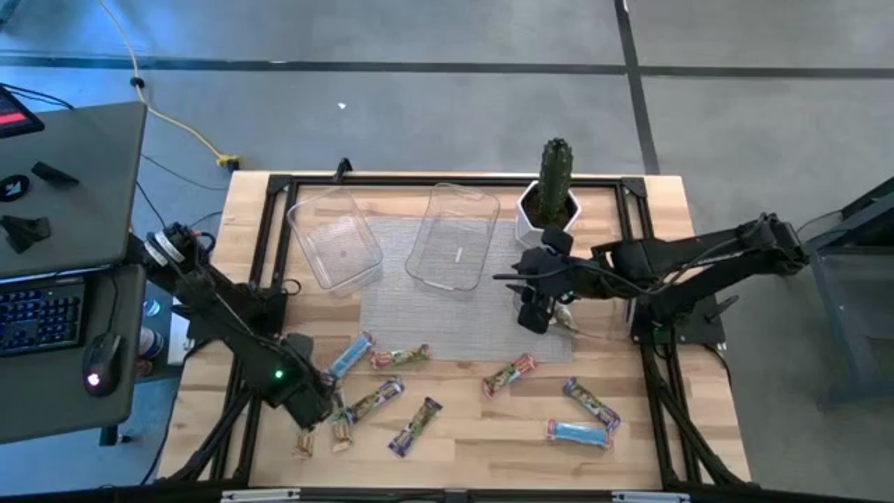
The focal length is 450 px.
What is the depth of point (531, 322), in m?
0.74
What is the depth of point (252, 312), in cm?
91.2
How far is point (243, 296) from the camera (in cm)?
88.0
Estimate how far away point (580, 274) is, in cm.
63.7
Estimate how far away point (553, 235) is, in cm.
79.1
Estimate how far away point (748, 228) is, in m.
0.65
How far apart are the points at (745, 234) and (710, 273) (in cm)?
17.9
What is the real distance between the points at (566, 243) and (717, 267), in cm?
27.2
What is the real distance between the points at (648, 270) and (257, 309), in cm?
74.1
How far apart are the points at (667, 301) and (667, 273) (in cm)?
28.4
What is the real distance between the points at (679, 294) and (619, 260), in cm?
30.1
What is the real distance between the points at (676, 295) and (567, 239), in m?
0.27
